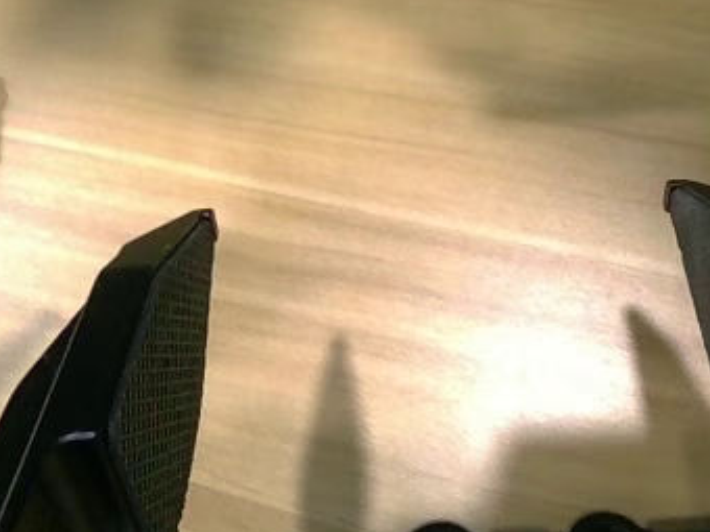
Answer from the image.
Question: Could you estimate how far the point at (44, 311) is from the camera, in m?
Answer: 0.229 m

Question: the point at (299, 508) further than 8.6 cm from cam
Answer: Yes

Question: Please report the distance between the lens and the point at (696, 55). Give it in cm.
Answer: 20.0 cm

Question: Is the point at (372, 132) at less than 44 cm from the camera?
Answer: Yes

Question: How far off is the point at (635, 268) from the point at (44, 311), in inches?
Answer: 6.1 in

